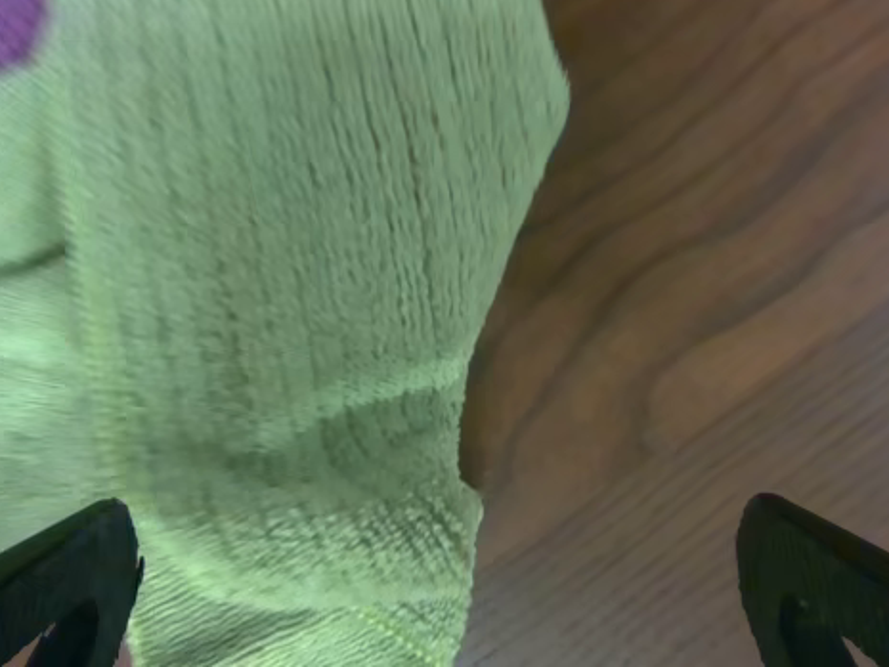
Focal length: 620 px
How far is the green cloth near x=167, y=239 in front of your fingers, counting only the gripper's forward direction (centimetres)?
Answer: 5.2
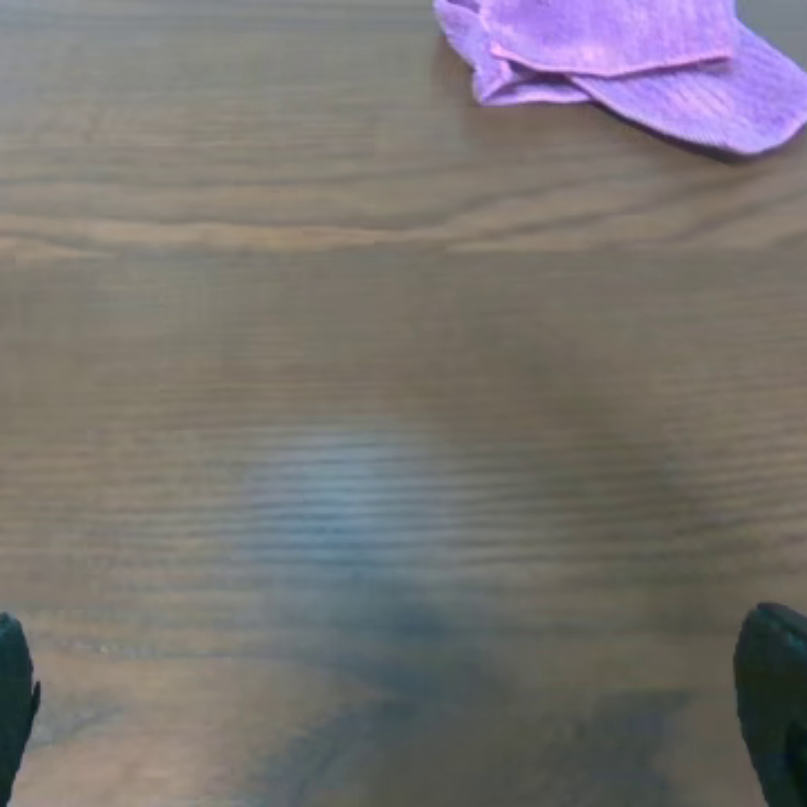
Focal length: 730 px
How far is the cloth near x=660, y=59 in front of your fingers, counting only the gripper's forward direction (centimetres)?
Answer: 32.4
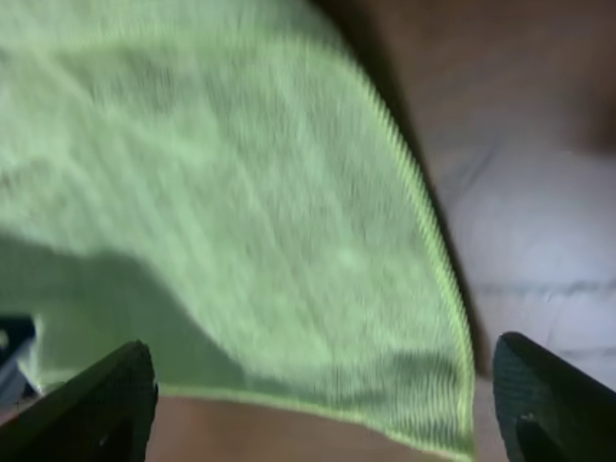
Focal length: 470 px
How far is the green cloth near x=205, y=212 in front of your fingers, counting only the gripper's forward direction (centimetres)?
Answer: 12.0
